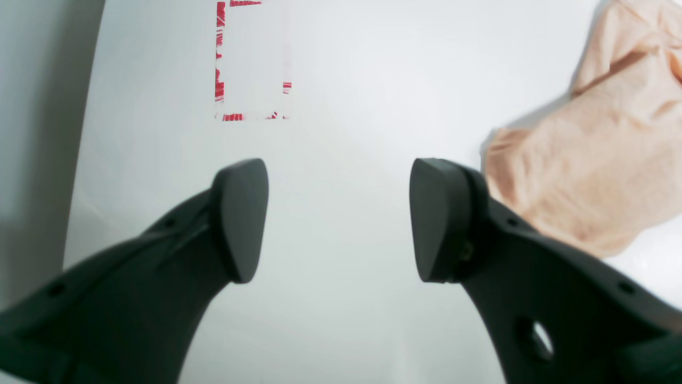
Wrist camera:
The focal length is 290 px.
Question: what depth is the red-marked rectangle at
It may not be in the frame, in which case answer "null".
Answer: 324 mm

Question: For this image, is the camera closer to the surface at (x=452, y=271) or not, when compared with the surface at (x=629, y=133)? Answer yes or no.
Answer: Yes

Question: the camera and the surface at (x=194, y=178) less than 640 mm apart? Answer yes or no.
Answer: Yes

